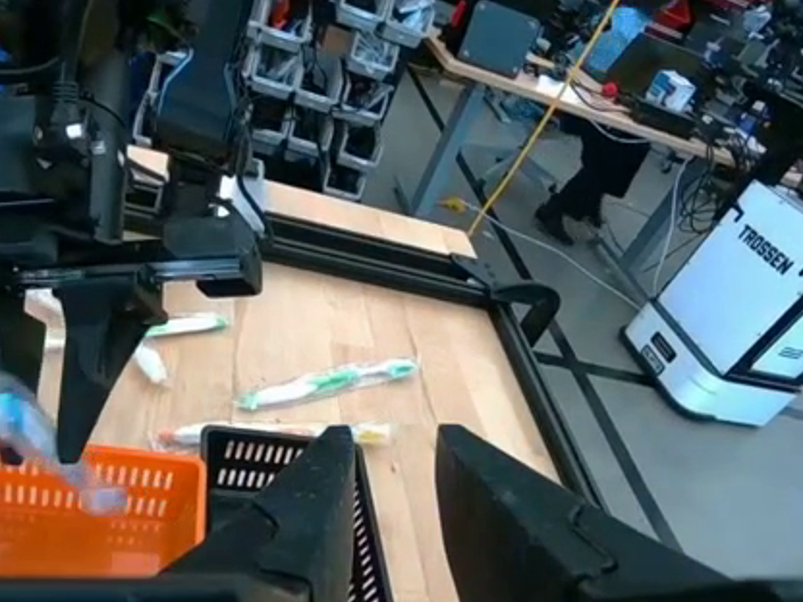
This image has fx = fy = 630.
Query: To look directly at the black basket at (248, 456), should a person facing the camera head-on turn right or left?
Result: right
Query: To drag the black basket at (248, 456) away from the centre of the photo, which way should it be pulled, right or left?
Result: left
